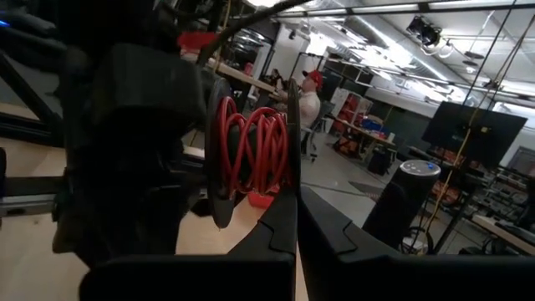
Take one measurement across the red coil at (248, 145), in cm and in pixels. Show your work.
Physical size ≈ 2.8 cm
Edges: (220, 146), (287, 144)
Size in pixels = √((287 − 220)² + (146 − 144)²) = 67 px
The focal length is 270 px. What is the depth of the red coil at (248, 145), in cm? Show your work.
Distance = focal length × physical size ÷ size in pixels = 270 × 2.8 ÷ 67 = 11.3 cm
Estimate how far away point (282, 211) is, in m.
0.08
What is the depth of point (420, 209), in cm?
92.8
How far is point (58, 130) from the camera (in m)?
0.52
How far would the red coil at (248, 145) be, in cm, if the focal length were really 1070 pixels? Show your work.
Distance = focal length × physical size ÷ size in pixels = 1070 × 2.8 ÷ 67 = 44.7 cm
